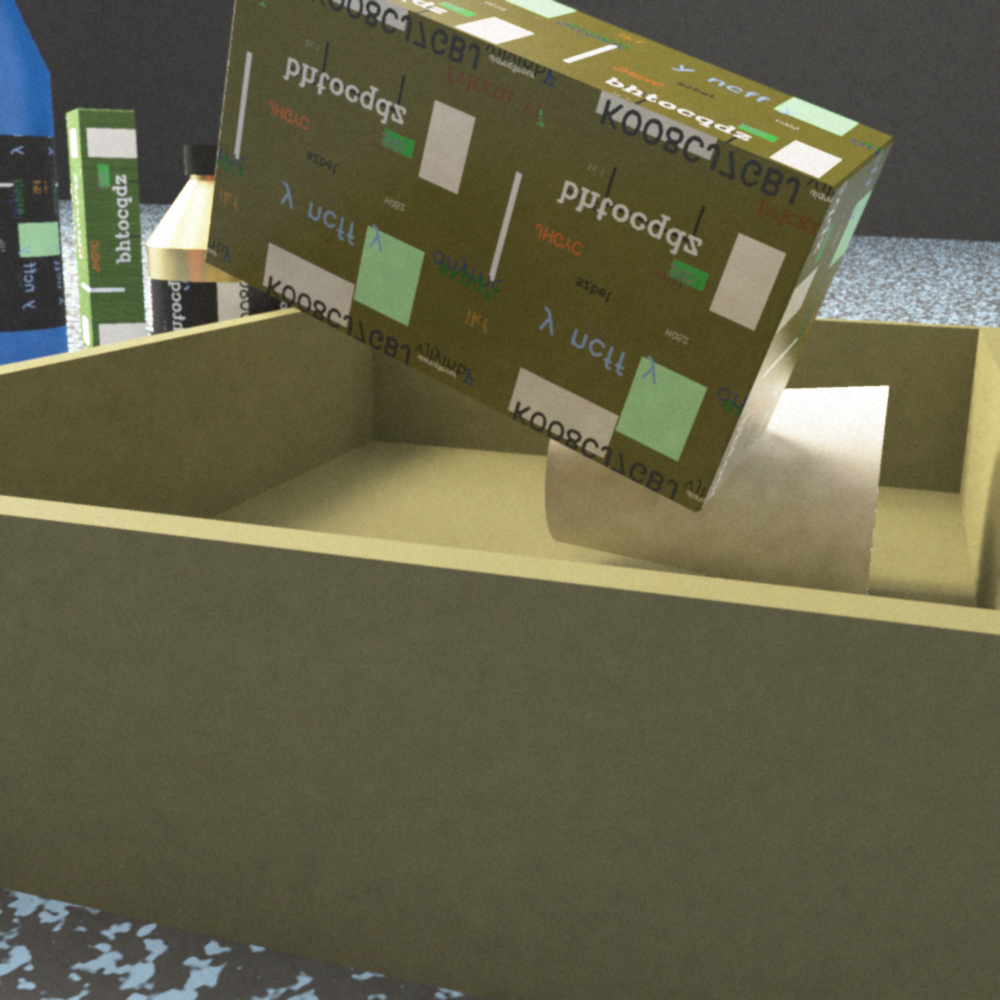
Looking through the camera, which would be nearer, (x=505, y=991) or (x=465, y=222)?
(x=505, y=991)

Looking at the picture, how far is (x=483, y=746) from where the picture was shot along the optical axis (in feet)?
0.642

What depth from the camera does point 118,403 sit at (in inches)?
16.27

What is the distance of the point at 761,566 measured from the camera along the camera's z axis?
14.85 inches

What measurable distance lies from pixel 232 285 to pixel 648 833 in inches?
15.99

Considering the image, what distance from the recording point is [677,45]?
336.1cm

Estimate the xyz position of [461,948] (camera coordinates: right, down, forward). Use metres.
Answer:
(-0.006, 0.075, 0.206)

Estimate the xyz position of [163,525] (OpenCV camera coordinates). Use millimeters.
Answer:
(-57, 4, 210)

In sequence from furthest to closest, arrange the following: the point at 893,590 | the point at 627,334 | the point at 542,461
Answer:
1. the point at 542,461
2. the point at 893,590
3. the point at 627,334

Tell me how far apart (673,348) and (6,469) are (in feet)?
0.653

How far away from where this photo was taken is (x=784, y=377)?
35.0cm

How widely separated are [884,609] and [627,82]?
0.172m

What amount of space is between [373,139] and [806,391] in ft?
0.507

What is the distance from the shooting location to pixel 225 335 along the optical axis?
0.475 m

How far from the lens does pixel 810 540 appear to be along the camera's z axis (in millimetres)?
364

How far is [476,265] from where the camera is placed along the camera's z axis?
1.068ft

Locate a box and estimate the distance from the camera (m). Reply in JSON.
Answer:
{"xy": [107, 225], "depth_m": 0.875}

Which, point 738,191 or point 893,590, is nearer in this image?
point 738,191
